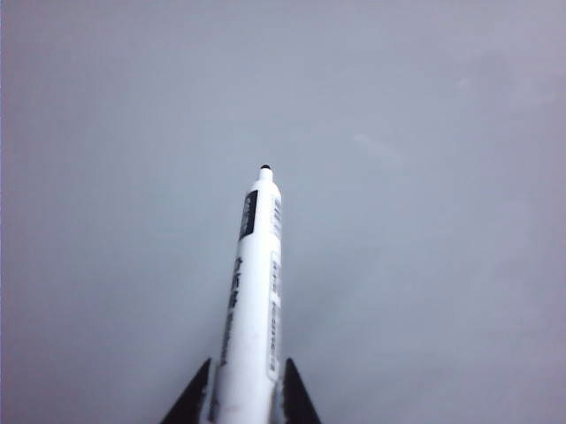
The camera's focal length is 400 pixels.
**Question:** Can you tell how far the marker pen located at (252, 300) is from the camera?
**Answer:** It's roughly 106mm from the lens.

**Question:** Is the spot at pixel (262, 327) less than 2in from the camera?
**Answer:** No

